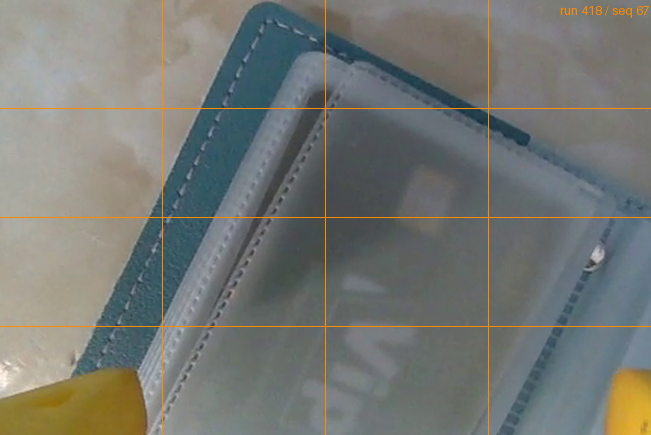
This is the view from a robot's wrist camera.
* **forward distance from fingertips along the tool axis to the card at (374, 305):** 1.8 cm
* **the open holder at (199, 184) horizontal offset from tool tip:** 3.2 cm to the left
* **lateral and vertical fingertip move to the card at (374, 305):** 0.0 cm to the left; 0.4 cm up
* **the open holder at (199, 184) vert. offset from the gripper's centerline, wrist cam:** 2.4 cm up
